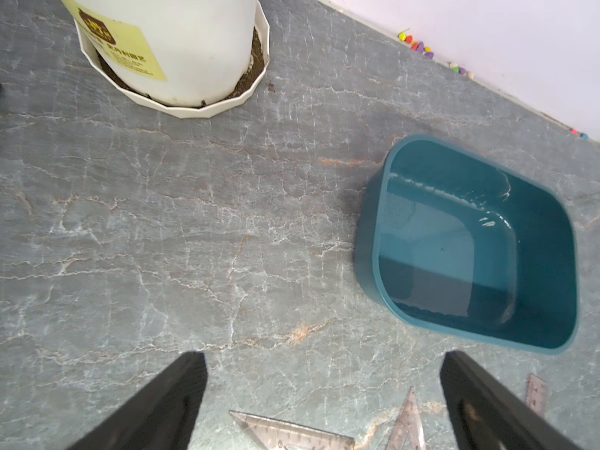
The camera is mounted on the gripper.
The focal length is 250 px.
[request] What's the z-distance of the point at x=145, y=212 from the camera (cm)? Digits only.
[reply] 23.2
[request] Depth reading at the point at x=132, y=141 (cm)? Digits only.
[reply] 23.9
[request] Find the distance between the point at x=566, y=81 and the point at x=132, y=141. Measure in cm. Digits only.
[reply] 58.3
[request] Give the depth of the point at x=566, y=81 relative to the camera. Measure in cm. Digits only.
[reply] 35.2
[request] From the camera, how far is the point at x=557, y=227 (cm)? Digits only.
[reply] 26.9
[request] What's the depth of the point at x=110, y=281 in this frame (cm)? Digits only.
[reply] 21.8
